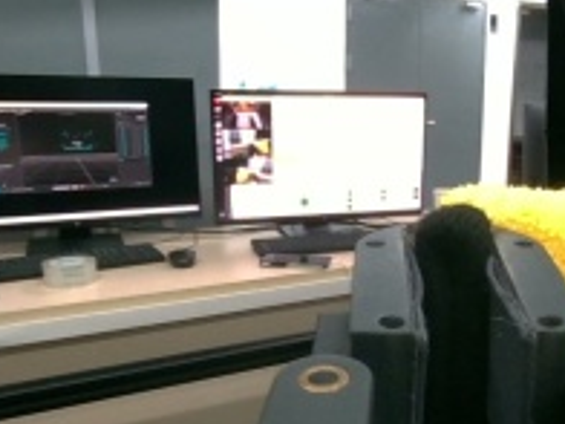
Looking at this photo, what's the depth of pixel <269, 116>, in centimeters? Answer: Maybe 171.3 centimeters.
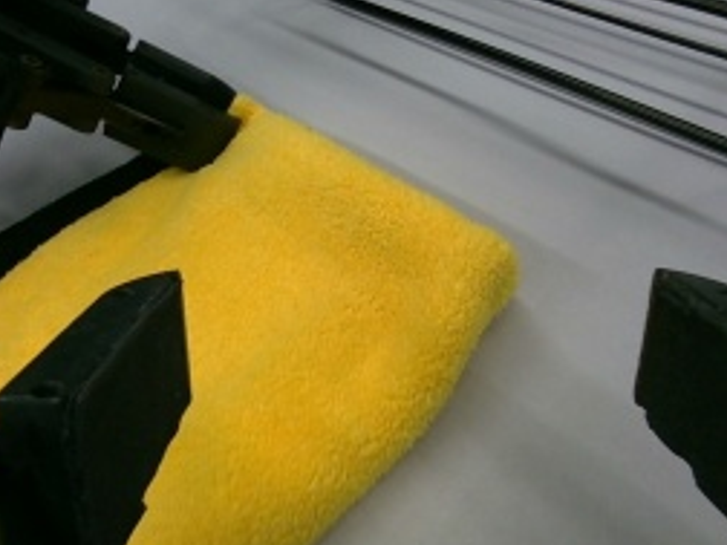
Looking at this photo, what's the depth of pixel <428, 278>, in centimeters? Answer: Maybe 15.6 centimeters.
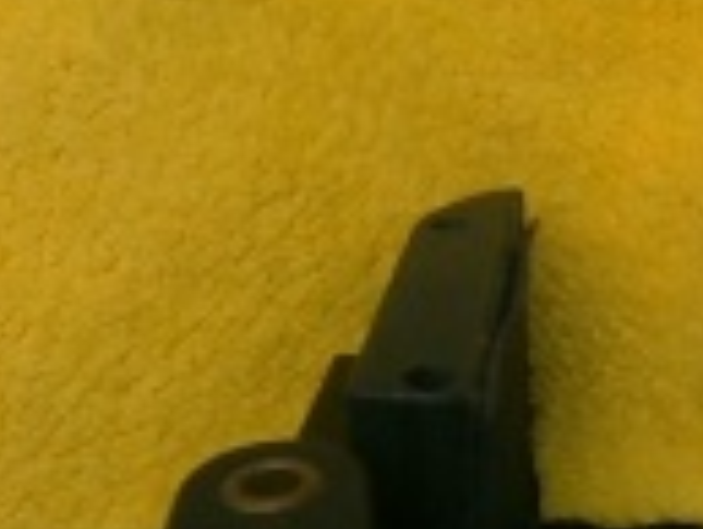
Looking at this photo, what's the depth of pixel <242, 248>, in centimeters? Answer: Maybe 11.1 centimeters.
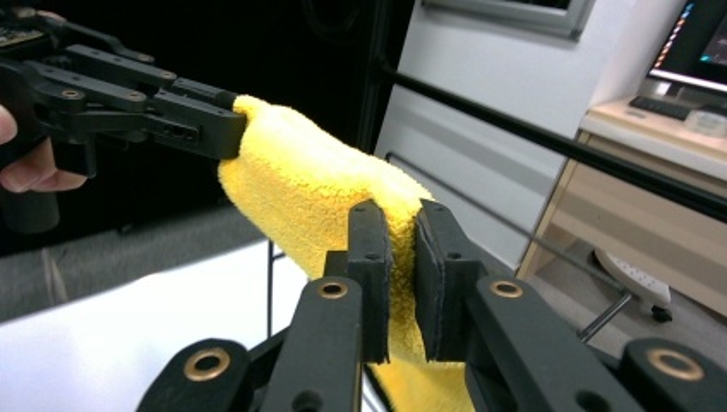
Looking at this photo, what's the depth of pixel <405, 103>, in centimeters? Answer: Maybe 174.4 centimeters.
